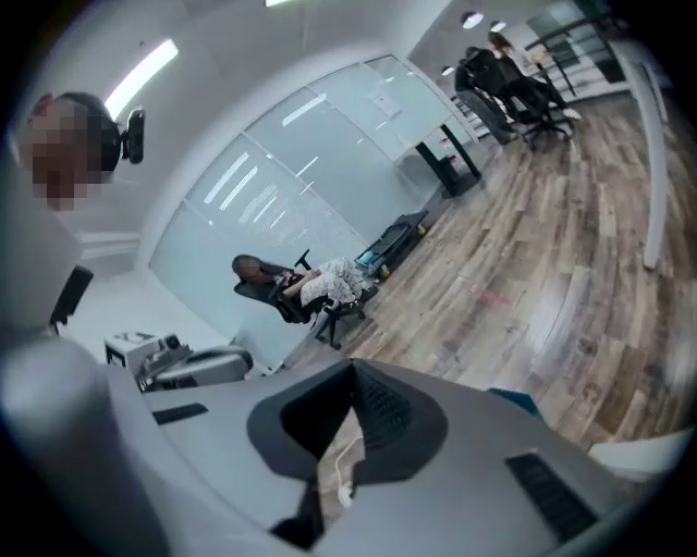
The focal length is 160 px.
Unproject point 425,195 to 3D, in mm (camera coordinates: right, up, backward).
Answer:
(1082, 1268, -2198)

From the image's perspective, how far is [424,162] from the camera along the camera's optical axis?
2.08 m

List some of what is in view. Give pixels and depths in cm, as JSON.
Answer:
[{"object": "office chair", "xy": [290, 310], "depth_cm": 139.9}]

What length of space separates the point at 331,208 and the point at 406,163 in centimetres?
130.6

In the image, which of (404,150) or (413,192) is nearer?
(404,150)

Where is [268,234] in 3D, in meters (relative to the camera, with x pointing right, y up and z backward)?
(-0.999, 0.538, -1.792)

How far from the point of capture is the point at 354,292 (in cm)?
159.1

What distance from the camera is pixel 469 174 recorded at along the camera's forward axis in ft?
5.53

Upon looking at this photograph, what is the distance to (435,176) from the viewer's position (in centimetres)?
218.5

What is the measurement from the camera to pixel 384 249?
160.4 centimetres

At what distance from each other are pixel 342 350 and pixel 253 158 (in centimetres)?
237.3

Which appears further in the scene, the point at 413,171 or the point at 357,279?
the point at 413,171

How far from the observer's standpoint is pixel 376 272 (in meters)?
1.59

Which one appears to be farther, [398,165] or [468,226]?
[398,165]

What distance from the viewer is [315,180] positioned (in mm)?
1792

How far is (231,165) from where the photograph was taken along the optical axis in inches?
58.90

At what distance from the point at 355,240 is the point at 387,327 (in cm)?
126.9

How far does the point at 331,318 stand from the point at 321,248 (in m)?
0.87
